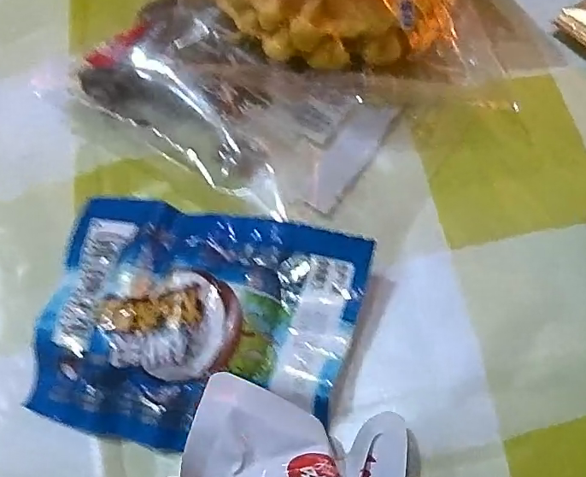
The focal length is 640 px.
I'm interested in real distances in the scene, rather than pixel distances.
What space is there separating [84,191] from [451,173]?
0.118 metres

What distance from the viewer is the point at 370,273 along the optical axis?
0.599 ft

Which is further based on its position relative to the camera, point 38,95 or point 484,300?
point 38,95

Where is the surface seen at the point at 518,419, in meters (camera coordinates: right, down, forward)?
(0.062, 0.047, 0.161)

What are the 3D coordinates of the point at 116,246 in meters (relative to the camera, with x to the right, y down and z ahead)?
(-0.052, 0.001, 0.183)

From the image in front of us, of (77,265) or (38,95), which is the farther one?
(38,95)

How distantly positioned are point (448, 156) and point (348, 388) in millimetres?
79

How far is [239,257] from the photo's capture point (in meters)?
0.175

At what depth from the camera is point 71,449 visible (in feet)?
0.557

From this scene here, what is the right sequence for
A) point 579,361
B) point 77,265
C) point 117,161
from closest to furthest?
point 579,361 < point 77,265 < point 117,161

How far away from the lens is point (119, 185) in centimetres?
20.3

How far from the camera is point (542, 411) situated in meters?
0.161

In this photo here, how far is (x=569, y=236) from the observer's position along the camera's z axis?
0.592 feet

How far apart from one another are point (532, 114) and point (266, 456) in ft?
0.452

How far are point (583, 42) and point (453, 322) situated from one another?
114 millimetres

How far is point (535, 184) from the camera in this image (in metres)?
0.188

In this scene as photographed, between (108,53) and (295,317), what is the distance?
111mm

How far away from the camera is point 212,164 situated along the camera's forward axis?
200 millimetres

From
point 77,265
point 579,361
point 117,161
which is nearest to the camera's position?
point 579,361

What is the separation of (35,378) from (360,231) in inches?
4.17

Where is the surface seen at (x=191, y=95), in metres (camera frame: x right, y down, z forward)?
(-0.032, -0.046, 0.201)

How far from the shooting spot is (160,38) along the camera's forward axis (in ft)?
0.663
